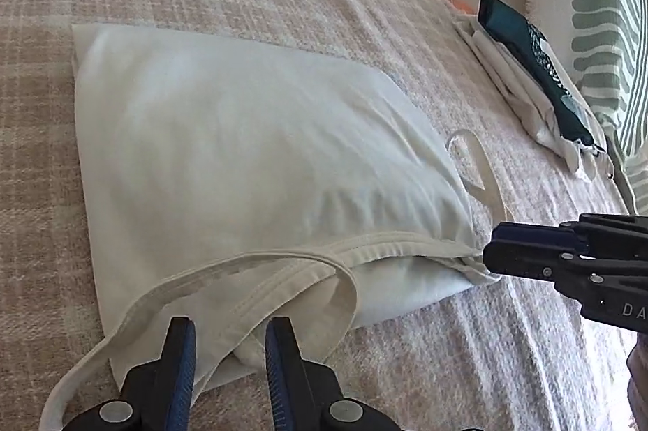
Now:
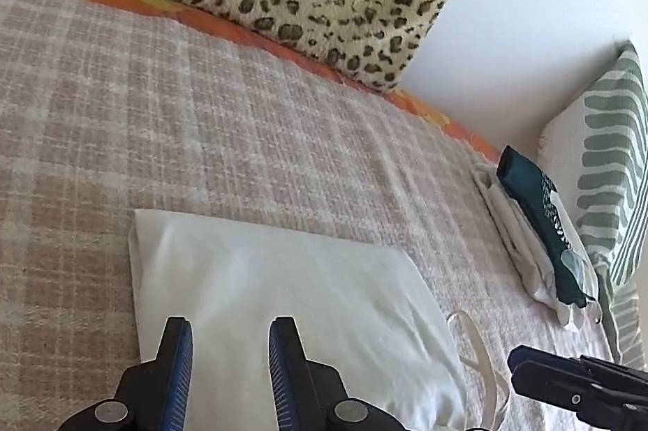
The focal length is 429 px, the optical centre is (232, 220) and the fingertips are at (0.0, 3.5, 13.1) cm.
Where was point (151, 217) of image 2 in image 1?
[86, 27]
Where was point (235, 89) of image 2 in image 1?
out of view
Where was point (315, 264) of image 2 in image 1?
[273, 64]
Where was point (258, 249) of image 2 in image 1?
[205, 50]
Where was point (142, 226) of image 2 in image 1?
[78, 36]
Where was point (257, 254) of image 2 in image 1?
[205, 57]
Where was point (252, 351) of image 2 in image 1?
[201, 139]
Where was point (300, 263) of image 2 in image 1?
[255, 62]
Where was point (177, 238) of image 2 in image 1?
[112, 39]
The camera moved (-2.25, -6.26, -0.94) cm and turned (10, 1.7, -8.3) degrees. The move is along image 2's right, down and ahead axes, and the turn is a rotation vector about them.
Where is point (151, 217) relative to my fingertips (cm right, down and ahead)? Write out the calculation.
Same point in image 1: (86, 27)
Lens distortion: too large to triangulate
Depth by eye ≈ 20.6 cm
Right of the camera = (x − centre x) × depth ÷ focal length = (151 − 232) × 20.6 ÷ 429 = -3.9 cm
Down from the camera = (y − centre y) × depth ÷ focal length = (217 − 220) × 20.6 ÷ 429 = -0.1 cm
Offset = (right, down, depth) − fingertips = (-3.9, -0.1, 20.6) − (0.0, 3.5, 13.1) = (-3.9, -3.6, 7.5) cm
Would the fingertips close on that exact spot? no
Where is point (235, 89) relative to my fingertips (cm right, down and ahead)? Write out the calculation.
Same point in image 1: out of view, so can't triangulate
Depth by eye ≈ 32.7 cm
Right of the camera ≈ 0.3 cm
Down from the camera ≈ -10.3 cm
Offset = (right, down, depth) − fingertips = (0.3, -10.3, 32.7) − (0.0, 3.5, 13.1) = (0.3, -13.8, 19.6) cm
Would the fingertips close on that exact spot? no
